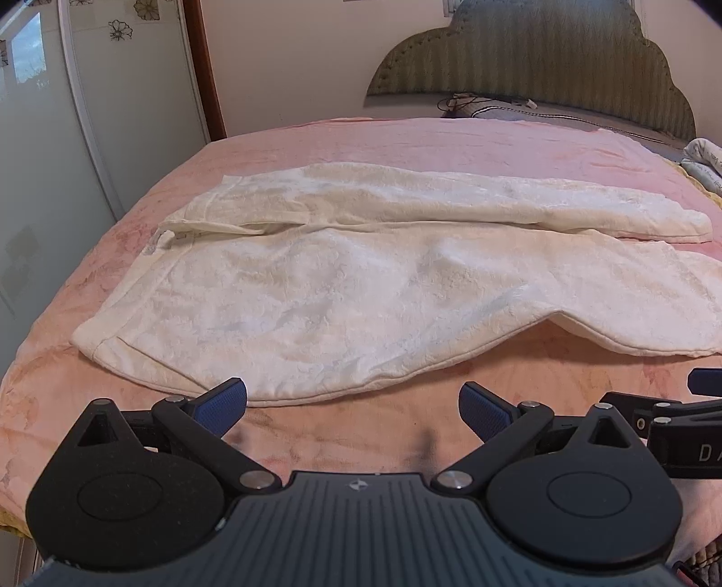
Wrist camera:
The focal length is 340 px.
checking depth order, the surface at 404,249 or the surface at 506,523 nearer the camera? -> the surface at 506,523
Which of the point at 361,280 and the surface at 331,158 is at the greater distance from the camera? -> the surface at 331,158
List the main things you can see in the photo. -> There is a bed with a padded headboard, a pink sheet, a folded pale cloth, sliding panels with flower designs, some cables and a black gripper.
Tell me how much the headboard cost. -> Can't tell from the photo.
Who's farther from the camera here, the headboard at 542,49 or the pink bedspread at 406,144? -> the headboard
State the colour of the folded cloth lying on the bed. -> Cream or off-white.
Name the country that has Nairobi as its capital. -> Nairobi is the capital of Kenya.
